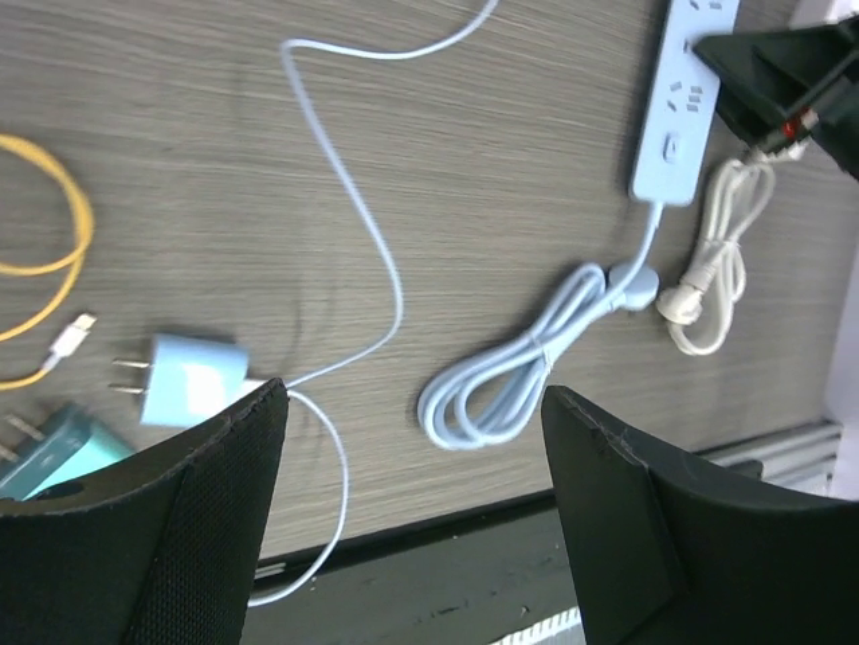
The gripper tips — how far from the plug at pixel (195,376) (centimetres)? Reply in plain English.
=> The plug at pixel (195,376) is located 14.6 cm from the end effector's fingertips.
